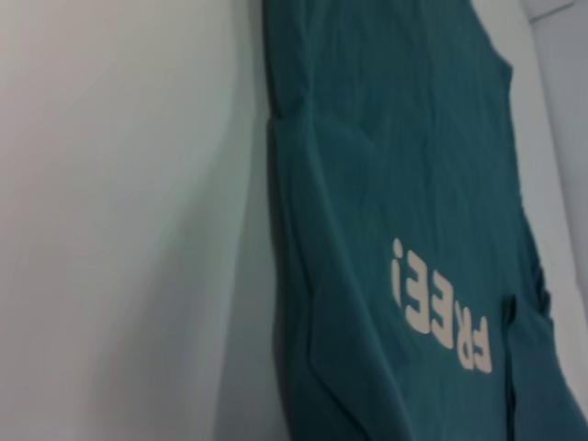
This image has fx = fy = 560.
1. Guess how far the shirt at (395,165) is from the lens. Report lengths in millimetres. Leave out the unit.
400
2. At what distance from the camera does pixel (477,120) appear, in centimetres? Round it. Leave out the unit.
62
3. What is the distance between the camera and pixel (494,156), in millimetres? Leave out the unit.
643
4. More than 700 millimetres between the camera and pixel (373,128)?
no
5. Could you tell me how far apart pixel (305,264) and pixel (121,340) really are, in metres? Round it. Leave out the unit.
0.10
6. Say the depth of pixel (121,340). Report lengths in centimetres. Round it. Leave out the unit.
18
